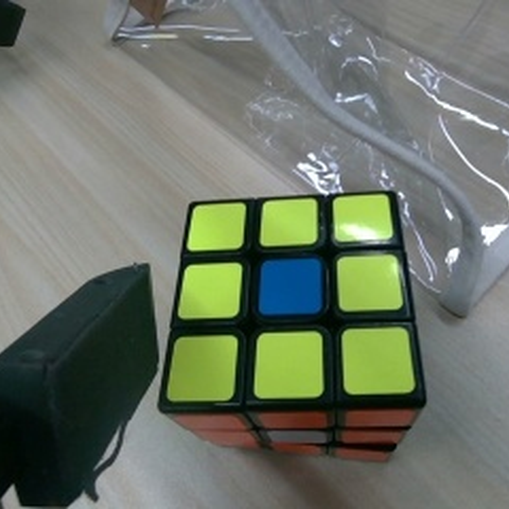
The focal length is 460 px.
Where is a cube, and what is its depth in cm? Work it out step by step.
Position in the image: (293, 308)
Edge pixels: (172, 326), (416, 326)
Size in the image = 416 - 172 = 244 px
Physical size ≈ 5.5 cm
Depth = focal length · physical size / size in the image = 460 · 5.5 / 244 = 10.4 cm
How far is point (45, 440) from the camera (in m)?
0.061
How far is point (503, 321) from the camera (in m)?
0.159
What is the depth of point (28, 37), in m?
0.279
